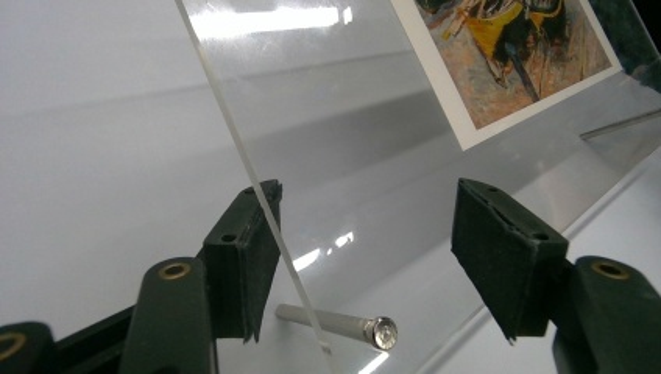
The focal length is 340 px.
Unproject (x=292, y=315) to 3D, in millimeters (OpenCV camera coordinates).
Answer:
(-15, 51, 135)

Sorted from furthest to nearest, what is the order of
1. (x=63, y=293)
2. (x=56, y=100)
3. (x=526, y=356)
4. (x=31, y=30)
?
(x=31, y=30)
(x=56, y=100)
(x=526, y=356)
(x=63, y=293)

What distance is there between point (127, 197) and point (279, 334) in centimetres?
9.5

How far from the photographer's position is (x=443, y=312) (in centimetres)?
16.0

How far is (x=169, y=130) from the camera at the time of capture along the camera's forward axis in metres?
0.190

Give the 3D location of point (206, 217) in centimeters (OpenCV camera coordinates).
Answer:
(-5.9, 1.4, 16.1)

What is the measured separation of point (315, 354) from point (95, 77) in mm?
203

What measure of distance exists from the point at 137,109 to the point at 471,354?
215 millimetres

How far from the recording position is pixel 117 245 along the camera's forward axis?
142 mm

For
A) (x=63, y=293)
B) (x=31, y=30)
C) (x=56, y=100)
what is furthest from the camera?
(x=31, y=30)

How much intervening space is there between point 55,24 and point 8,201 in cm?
15.1

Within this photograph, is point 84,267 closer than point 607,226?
Yes

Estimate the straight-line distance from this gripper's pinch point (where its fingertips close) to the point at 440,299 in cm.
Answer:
8.2

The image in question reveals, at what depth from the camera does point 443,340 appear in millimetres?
152

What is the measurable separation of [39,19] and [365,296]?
0.276 m

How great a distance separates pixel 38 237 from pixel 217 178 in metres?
0.076

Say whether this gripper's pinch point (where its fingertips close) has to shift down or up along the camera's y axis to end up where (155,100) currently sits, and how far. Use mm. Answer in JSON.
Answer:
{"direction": "up", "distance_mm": 60}

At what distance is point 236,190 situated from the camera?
0.174 meters

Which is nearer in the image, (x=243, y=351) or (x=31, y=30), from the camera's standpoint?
(x=243, y=351)

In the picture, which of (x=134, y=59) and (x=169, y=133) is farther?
(x=134, y=59)

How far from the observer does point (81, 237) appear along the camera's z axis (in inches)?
5.54

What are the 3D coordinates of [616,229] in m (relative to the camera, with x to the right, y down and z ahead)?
(0.202, 0.030, 0.237)

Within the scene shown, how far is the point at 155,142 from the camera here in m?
0.182

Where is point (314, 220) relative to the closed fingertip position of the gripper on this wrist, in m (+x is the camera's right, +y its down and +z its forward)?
(-0.018, 0.009, 0.053)

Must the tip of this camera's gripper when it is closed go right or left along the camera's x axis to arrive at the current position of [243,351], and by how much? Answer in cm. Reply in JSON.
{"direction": "left", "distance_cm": 4.3}

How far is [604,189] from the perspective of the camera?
26.5cm

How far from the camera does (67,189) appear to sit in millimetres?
153
